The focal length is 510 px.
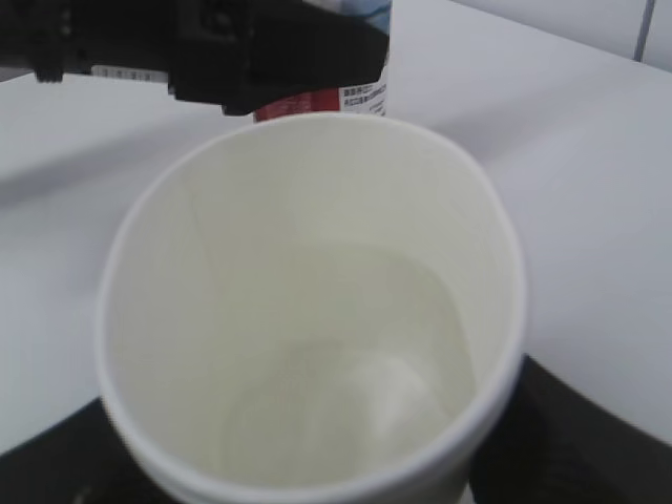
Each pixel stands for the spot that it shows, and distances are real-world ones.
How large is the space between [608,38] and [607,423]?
0.445 meters

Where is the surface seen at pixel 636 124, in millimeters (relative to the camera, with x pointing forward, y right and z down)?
(327, 188, -68)

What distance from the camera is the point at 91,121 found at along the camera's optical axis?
19.28 inches

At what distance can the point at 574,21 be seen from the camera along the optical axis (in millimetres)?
454

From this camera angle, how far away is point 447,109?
385mm

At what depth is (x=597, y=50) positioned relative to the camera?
1.384 ft

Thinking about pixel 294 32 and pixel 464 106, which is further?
pixel 464 106

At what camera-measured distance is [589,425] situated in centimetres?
7.2

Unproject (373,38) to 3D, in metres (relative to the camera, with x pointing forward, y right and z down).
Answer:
(0.237, 0.016, -0.089)

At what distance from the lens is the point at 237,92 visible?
234 mm

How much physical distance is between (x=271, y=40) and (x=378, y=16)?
0.052 metres

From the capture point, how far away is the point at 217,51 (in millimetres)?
222

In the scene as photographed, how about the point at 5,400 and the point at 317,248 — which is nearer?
the point at 317,248

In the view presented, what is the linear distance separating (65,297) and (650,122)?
0.366 meters

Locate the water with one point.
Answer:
(357, 348)

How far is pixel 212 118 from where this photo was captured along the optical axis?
0.448 meters

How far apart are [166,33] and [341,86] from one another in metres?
0.080

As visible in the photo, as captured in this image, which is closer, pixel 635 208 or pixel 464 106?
pixel 635 208
